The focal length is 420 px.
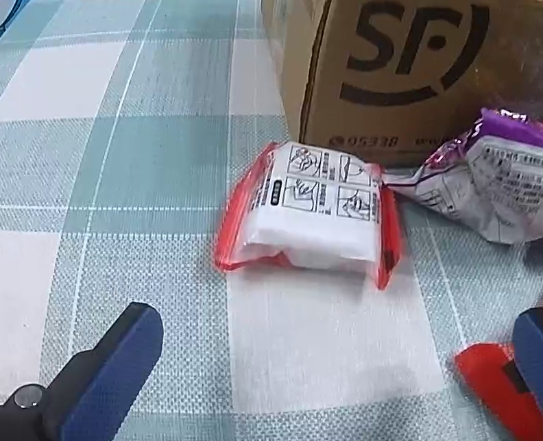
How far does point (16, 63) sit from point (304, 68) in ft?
0.916

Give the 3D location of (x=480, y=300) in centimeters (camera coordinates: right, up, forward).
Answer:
(11.3, -4.6, 20.9)

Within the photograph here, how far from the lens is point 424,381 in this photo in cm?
18.5

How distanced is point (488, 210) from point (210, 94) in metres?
0.203

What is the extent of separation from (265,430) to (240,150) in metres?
0.166

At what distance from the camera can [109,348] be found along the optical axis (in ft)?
0.308

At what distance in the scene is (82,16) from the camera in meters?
0.360

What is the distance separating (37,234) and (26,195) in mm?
33

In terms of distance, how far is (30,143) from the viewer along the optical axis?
0.260m

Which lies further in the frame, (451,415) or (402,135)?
(402,135)

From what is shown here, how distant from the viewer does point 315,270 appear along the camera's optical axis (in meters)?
0.218

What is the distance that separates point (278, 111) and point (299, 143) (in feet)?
0.209

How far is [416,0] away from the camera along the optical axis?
156 mm

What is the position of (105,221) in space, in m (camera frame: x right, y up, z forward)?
(-0.096, -0.002, 0.229)

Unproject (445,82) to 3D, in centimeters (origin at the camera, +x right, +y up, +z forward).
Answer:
(9.0, 7.2, 19.9)

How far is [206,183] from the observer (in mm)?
248

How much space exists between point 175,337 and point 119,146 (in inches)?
5.26

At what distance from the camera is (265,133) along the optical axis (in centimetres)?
27.5

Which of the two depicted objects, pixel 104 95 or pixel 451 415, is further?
pixel 104 95

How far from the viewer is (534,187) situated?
0.561 ft

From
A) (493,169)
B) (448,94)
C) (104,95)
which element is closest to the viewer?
(493,169)

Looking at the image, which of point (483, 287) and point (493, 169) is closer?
point (493, 169)

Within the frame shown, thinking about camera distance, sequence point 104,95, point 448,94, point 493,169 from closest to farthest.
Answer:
1. point 493,169
2. point 448,94
3. point 104,95
